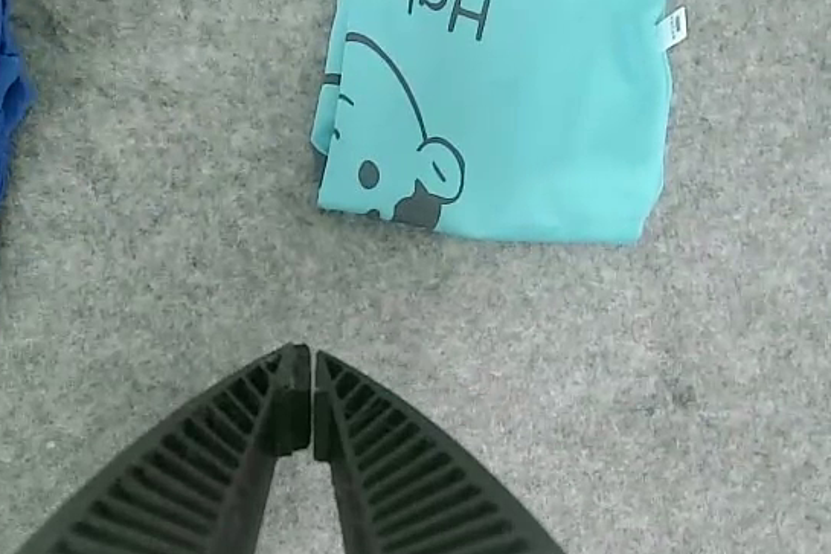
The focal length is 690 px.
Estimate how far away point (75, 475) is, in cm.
26.5
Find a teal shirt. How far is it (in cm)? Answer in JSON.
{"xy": [497, 86], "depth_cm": 28.5}
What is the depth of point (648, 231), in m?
0.332
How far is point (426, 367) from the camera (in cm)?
30.2
